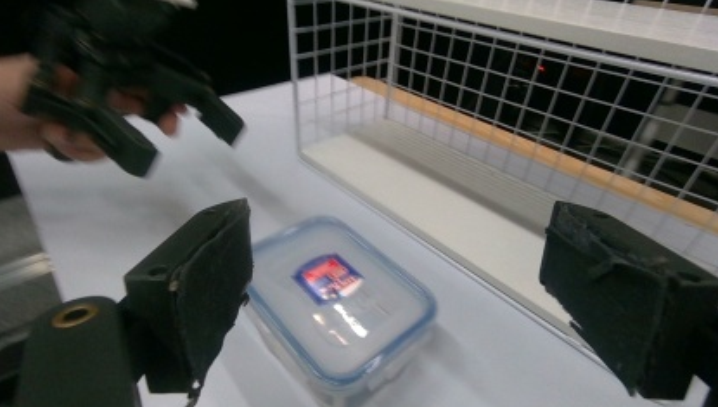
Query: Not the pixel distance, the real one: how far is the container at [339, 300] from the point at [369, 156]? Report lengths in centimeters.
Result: 25.0cm
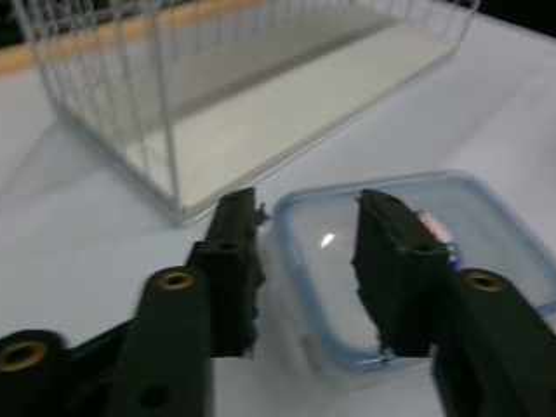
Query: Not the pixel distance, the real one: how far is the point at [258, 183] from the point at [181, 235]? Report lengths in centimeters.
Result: 6.8cm
